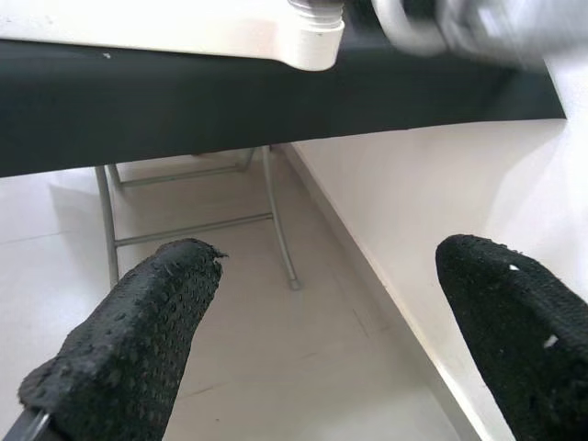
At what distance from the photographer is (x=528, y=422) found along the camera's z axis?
0.223ft

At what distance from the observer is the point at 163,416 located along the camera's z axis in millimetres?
71

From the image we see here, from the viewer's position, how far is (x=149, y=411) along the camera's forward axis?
2.60 inches

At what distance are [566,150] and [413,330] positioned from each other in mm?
545

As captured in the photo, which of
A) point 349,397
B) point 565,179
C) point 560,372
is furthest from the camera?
point 349,397

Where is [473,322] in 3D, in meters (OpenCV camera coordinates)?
(0.040, 0.022, 0.084)

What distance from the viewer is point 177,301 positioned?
75mm

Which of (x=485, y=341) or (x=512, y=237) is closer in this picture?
(x=485, y=341)

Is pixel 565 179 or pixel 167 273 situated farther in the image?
pixel 565 179

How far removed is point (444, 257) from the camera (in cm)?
9.7

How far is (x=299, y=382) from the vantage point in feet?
2.700

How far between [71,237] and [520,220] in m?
0.974

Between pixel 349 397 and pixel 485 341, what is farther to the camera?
pixel 349 397

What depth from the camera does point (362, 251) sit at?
3.310 ft

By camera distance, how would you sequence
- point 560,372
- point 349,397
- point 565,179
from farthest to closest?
point 349,397 > point 565,179 > point 560,372

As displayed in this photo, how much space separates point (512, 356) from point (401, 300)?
0.888 metres

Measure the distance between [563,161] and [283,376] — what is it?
2.164ft

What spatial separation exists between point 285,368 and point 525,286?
82.8 centimetres

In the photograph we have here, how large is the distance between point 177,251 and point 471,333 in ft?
0.226

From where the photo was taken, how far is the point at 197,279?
0.086 meters

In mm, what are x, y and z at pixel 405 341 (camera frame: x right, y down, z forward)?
(262, 279, 890)

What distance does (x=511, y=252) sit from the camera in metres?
0.081

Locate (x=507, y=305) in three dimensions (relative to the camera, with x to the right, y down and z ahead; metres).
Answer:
(0.041, 0.016, 0.071)
